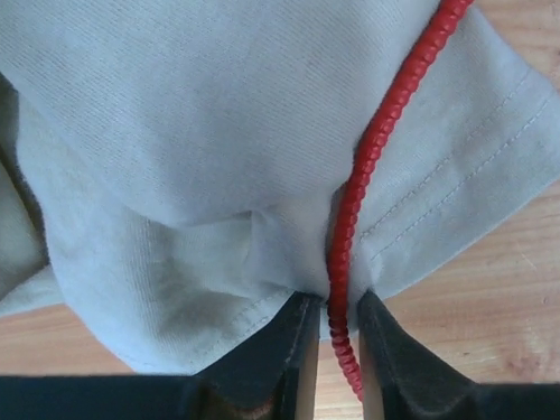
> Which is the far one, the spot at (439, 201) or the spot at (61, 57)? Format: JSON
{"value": "spot at (439, 201)"}
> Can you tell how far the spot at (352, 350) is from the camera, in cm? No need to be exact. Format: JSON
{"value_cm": 15}
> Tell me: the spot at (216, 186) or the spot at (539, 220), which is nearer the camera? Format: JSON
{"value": "spot at (216, 186)"}
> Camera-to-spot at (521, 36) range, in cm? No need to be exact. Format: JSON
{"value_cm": 11}
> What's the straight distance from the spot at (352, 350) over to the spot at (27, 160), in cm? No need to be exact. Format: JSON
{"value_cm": 10}
